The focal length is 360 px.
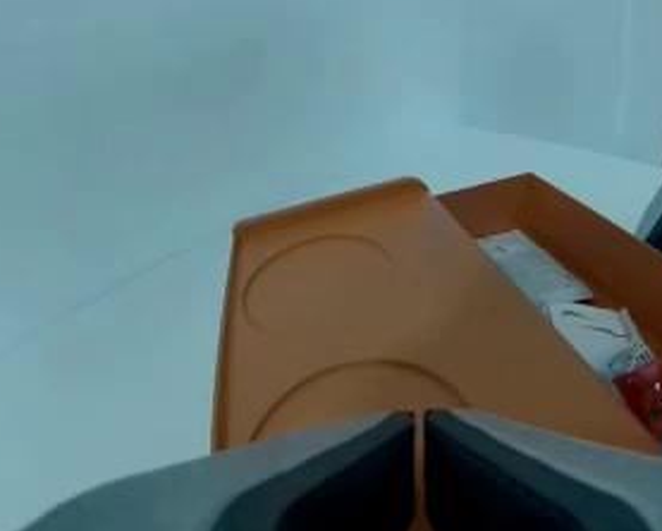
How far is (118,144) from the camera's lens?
0.344 m

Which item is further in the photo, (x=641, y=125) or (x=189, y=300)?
(x=641, y=125)

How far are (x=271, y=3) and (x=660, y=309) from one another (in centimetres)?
45.8

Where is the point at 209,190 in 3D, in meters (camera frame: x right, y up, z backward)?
(-0.141, 0.084, -0.414)

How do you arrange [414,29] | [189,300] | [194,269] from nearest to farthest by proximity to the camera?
[189,300] < [194,269] < [414,29]

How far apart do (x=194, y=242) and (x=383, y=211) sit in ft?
0.936

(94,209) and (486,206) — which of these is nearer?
(486,206)

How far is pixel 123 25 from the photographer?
29.6 cm

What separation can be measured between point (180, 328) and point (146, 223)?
147 millimetres

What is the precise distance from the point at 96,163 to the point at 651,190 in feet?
1.906

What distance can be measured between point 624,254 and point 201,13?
1.423 ft

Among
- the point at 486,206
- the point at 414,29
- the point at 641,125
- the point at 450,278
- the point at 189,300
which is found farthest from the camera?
the point at 641,125

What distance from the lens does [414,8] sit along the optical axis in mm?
432

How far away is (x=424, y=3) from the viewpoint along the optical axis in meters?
0.435

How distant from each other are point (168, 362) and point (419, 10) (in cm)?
52.8

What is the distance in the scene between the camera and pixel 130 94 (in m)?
0.330

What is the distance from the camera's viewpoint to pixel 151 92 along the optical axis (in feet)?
1.112

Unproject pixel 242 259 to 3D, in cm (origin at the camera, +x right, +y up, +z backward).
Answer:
(-4.9, 0.3, -20.5)

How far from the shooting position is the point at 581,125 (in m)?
0.803

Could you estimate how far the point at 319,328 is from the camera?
155mm

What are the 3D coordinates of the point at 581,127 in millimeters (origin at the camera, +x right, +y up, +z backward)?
(683, 389, -800)

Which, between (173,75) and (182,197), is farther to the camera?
(182,197)

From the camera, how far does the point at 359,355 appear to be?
14.2 centimetres
